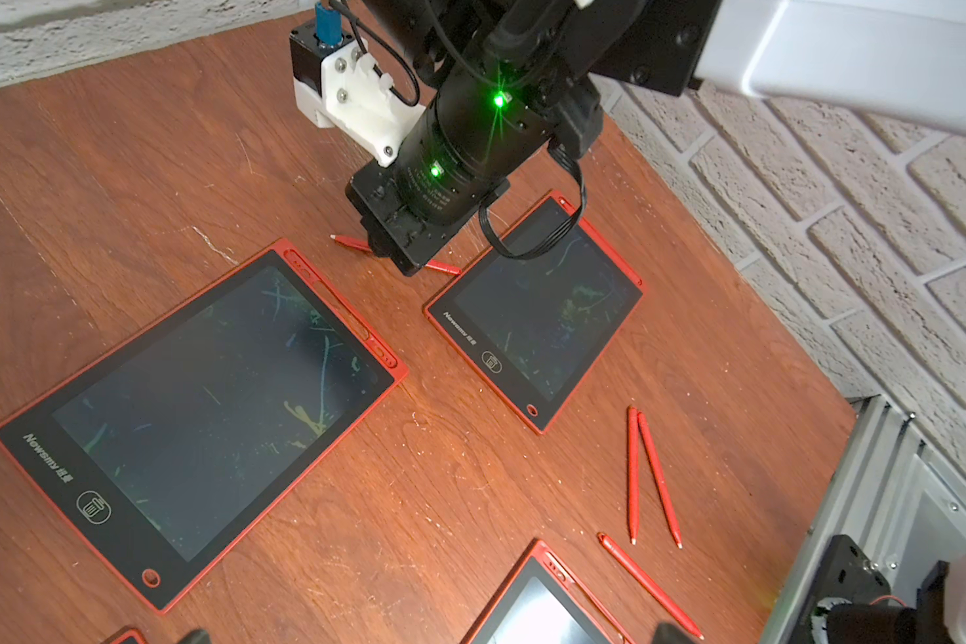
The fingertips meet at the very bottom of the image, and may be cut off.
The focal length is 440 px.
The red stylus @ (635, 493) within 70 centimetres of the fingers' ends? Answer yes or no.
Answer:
Yes.
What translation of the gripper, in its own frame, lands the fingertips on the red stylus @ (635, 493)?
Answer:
Right: 17.1 centimetres; down: 15.9 centimetres; forward: 23.8 centimetres.
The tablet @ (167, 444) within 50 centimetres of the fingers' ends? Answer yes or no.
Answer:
Yes.
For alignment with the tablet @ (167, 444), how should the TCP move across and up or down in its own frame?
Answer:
Left: 17.4 centimetres; down: 7.1 centimetres.
